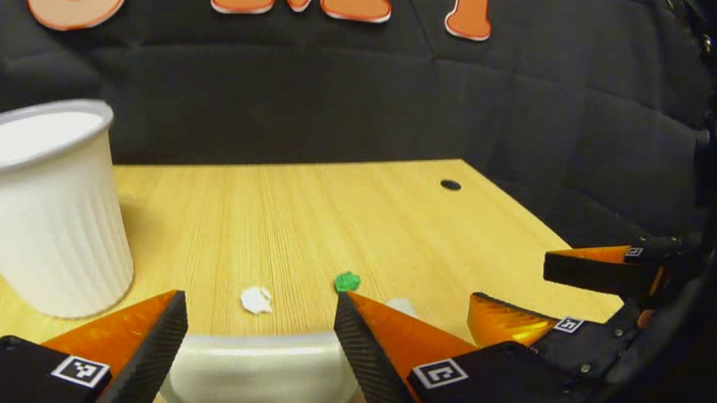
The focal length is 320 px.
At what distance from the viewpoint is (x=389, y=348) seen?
0.099 metres

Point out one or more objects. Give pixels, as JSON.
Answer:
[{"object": "wooden desktop", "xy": [298, 216]}, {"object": "white ribbed cup", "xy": [40, 211]}]

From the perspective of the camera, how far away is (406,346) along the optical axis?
99mm

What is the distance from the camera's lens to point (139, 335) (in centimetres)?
8.2

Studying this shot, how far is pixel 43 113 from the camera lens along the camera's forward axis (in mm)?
218

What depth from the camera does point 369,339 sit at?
0.106m
